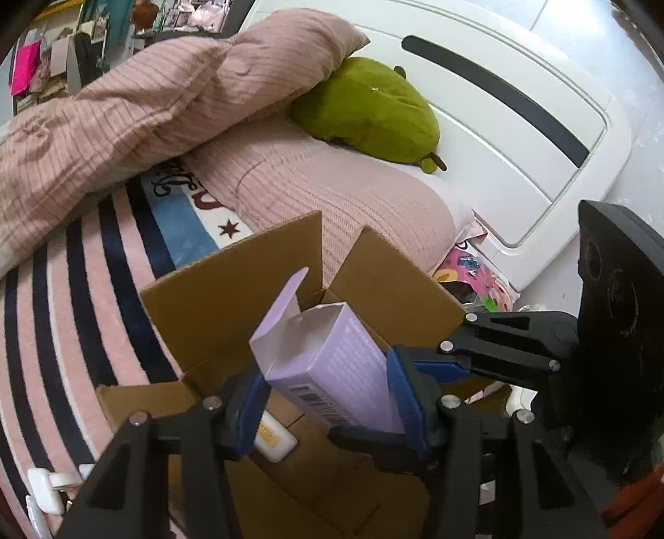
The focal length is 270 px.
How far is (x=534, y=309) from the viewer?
0.516m

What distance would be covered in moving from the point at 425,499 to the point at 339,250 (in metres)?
0.278

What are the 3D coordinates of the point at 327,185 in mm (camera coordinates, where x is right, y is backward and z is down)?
(-8, -394, -129)

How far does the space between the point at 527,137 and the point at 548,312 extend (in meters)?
0.516

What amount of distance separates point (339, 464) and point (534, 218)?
0.591m

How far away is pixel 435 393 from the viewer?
0.082 metres

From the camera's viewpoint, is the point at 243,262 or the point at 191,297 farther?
the point at 243,262

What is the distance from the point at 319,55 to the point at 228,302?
1.540 ft

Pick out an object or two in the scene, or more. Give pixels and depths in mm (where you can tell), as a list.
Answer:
- pink ribbed pillow (315,180): 401 mm
- open cardboard box (229,293): 151 mm
- bedsheet (60,301)
- rumpled pink duvet (129,115)
- white headboard (505,133): 438 mm
- green plush toy (371,111): 442 mm

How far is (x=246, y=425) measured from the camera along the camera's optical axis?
7.1 cm

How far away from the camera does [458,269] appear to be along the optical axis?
396 mm

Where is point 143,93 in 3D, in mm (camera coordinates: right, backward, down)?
(-259, -235, -248)

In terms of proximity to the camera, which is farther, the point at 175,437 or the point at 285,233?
the point at 285,233

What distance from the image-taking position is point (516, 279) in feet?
1.693

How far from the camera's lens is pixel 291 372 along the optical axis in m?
0.085

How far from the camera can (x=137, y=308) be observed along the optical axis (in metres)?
0.251

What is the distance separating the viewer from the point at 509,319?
132mm

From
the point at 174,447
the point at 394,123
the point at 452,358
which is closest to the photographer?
the point at 174,447
